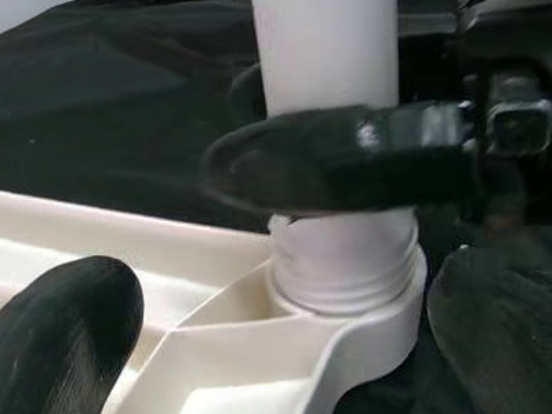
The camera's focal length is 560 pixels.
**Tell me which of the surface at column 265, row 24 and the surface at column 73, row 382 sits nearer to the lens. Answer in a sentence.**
Of the surface at column 265, row 24 and the surface at column 73, row 382, the lower depth value goes to the surface at column 73, row 382.

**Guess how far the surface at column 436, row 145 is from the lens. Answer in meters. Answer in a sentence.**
In camera coordinates, the surface at column 436, row 145 has a depth of 0.124 metres.

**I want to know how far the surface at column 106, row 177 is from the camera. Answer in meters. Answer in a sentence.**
The range from the camera to the surface at column 106, row 177 is 0.320 metres.

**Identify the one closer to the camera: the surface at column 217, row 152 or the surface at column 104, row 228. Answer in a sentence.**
Comparing the surface at column 217, row 152 and the surface at column 104, row 228, the smaller distance from the camera belongs to the surface at column 217, row 152.

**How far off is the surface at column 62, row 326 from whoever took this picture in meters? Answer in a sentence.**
The estimated depth of the surface at column 62, row 326 from the camera is 0.070 metres.

